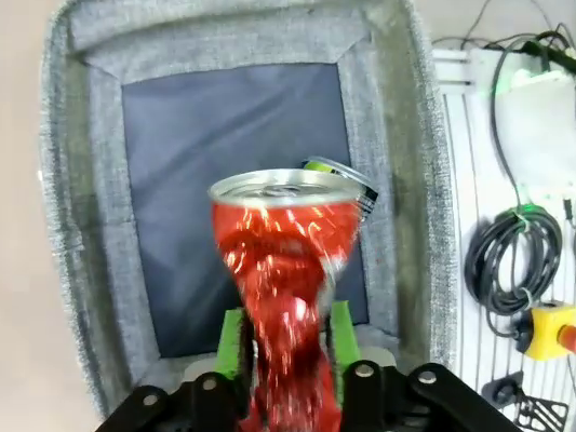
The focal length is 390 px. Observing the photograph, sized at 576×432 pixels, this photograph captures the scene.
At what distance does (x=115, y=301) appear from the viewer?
0.811 ft

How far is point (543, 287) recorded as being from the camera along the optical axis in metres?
0.469

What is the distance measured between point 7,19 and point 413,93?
12.86 inches

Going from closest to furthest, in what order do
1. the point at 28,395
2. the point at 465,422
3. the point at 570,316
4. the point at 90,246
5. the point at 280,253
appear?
1. the point at 465,422
2. the point at 280,253
3. the point at 90,246
4. the point at 28,395
5. the point at 570,316

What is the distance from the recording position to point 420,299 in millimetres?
259

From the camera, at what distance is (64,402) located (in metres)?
0.264

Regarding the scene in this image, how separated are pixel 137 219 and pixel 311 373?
18.2 cm

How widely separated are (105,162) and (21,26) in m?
0.153

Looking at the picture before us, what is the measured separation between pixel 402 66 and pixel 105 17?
190 mm

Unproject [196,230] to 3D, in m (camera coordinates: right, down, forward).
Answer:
(-0.064, 0.010, 0.268)

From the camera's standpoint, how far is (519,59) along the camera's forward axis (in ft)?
1.436

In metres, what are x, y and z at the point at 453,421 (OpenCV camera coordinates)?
(0.043, 0.052, 0.084)

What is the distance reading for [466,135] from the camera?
45.9 cm

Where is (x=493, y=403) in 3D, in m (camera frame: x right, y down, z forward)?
(0.318, 0.283, 0.495)

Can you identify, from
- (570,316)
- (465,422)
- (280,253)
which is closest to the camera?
(465,422)

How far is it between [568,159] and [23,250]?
543 millimetres

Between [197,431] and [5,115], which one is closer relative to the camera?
[197,431]

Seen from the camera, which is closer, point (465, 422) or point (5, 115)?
point (465, 422)

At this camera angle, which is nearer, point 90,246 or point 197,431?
point 197,431

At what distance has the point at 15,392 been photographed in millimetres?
255

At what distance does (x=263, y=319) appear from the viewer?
128mm

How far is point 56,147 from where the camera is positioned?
0.619 ft

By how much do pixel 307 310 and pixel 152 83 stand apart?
0.208 metres
